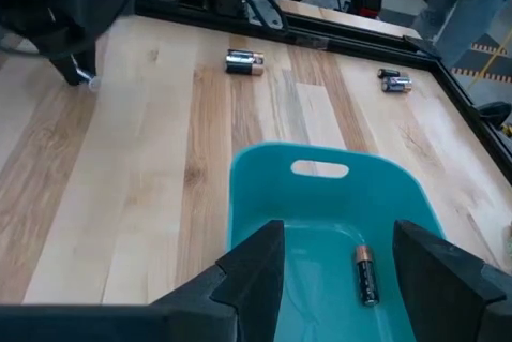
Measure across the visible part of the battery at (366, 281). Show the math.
Actual span ≈ 4.9 cm
Edge pixels: (361, 246), (370, 306)
Span in the image = √((370 - 361)² + (306 - 246)²) = 61 px
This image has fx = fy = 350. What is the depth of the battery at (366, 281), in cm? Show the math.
Depth = focal length · actual span / span in the image = 350 · 4.9 / 61 = 28.1 cm
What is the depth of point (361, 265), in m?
0.285
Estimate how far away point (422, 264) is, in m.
0.082
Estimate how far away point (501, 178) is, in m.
0.457
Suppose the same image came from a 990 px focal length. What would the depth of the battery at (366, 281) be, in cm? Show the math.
Depth = focal length · actual span / span in the image = 990 · 4.9 / 61 = 79.5 cm
